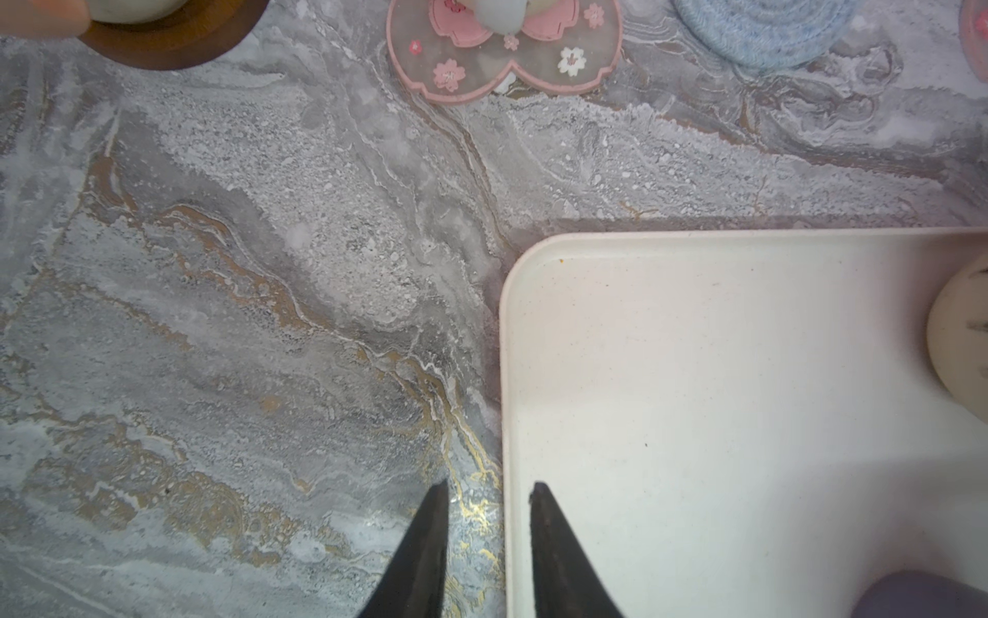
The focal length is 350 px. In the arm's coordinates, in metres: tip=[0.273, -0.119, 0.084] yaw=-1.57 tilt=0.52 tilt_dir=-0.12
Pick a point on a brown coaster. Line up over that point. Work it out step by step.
Brown coaster: at (193, 35)
Spot straight below the gripper: (476, 423)
Offset right in the picture ≈ -0.129 m
Offset up in the picture ≈ 0.170 m
Picture right, in the arm's axes = (cos(yaw), sin(yaw)) = (cos(-1.57), sin(-1.57)) = (0.001, -1.000)
Picture up, in the arm's axes = (-sin(yaw), cos(yaw)) = (1.000, 0.001)
Move = offset right · picture right + offset up · picture up = -0.129 · (0.001, -1.000) + 0.170 · (1.000, 0.001) = (0.170, 0.129) m
Target = tip + move = (0.273, -0.119) + (0.170, 0.129) = (0.443, 0.010) m
Length of the move = √(0.170² + 0.129²) = 0.213 m
Lined up before moving (within 0.02 m)? 0.213 ≥ 0.02, so no
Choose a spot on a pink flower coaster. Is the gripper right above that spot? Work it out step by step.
Pink flower coaster: at (451, 58)
Spot straight below the gripper: (476, 423)
Offset right in the picture ≈ -0.012 m
Offset up in the picture ≈ 0.170 m
Picture right, in the arm's axes = (cos(yaw), sin(yaw)) = (cos(-1.57), sin(-1.57)) = (0.001, -1.000)
Picture up, in the arm's axes = (-sin(yaw), cos(yaw)) = (1.000, 0.001)
Move = offset right · picture right + offset up · picture up = -0.012 · (0.001, -1.000) + 0.170 · (1.000, 0.001) = (0.170, 0.012) m
Target = tip + move = (0.273, -0.119) + (0.170, 0.012) = (0.443, -0.107) m
Length of the move = √(0.170² + 0.012²) = 0.170 m
Lined up (within 0.02 m)? 0.170 ≥ 0.02, so no
